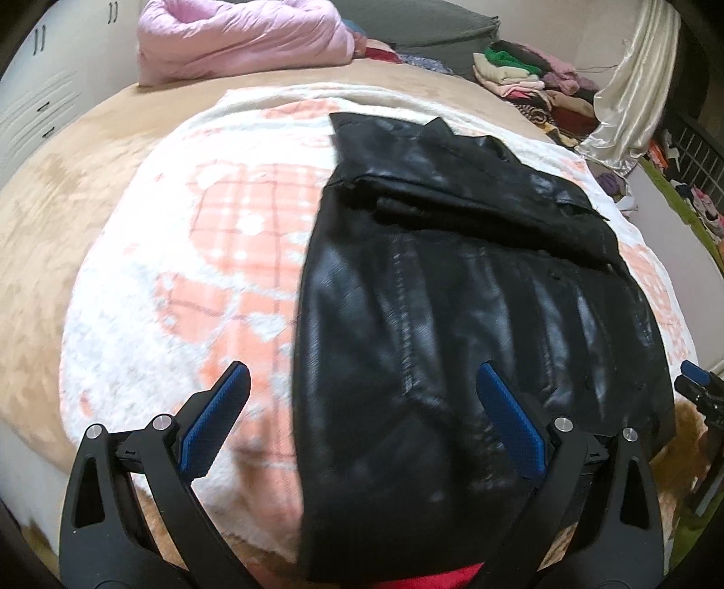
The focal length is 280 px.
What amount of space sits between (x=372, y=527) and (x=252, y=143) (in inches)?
15.44

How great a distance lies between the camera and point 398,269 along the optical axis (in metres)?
0.188

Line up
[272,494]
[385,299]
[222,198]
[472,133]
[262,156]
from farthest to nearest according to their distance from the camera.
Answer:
1. [472,133]
2. [262,156]
3. [222,198]
4. [385,299]
5. [272,494]

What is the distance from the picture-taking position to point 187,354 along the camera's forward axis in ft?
0.451

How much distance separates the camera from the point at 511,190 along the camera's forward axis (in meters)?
0.279

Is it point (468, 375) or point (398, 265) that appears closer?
point (468, 375)

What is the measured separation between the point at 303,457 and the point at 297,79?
83.3 cm

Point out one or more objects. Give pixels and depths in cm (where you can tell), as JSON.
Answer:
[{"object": "cream satin cloth", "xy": [634, 91]}, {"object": "beige bed", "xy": [59, 212]}, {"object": "pink quilt", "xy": [239, 41]}, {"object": "black leather jacket", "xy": [452, 308], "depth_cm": 17.9}]

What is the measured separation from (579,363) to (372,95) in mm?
557

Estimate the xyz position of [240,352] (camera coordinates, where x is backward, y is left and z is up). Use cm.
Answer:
(-14.7, 7.0, -3.7)

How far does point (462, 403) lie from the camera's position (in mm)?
146

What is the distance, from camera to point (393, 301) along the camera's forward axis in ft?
0.567

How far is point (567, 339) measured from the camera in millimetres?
185

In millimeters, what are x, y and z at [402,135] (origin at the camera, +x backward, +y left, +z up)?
(-284, -47, 176)

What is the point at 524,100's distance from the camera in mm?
1181

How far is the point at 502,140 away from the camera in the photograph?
0.516 metres

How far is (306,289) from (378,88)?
1.945 feet

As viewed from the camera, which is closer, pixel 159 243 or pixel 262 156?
pixel 159 243
